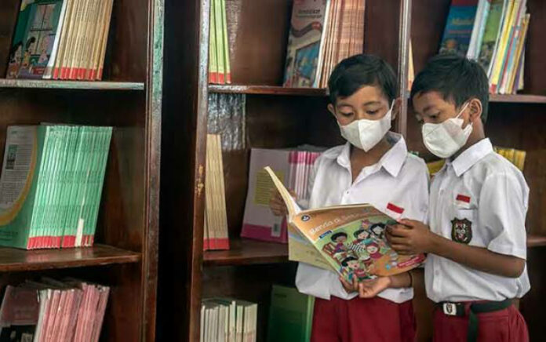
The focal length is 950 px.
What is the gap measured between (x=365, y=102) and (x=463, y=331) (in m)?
0.58

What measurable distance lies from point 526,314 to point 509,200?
1188 millimetres

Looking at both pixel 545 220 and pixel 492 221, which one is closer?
pixel 492 221

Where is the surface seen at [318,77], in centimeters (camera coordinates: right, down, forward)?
(12, -26, 263)

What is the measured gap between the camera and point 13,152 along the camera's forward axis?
2410 mm

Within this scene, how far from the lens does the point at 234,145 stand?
285cm

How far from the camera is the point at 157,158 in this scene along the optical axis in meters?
2.29

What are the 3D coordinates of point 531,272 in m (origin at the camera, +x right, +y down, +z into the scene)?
(0.85, 0.34, 3.15)

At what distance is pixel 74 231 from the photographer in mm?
2361

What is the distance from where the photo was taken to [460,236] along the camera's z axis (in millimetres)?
2184

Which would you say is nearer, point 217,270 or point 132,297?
point 132,297

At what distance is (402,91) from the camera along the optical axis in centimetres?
258

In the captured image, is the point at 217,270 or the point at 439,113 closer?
the point at 439,113

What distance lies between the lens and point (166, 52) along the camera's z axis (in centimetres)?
250

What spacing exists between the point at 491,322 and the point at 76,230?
1.02m

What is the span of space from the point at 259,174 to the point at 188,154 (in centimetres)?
45

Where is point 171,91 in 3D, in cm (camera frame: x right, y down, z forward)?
(-26, -21, 248)

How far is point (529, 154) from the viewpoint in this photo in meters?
3.08

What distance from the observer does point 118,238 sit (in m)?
2.40

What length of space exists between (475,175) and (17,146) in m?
1.13

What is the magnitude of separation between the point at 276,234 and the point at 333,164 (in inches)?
15.8
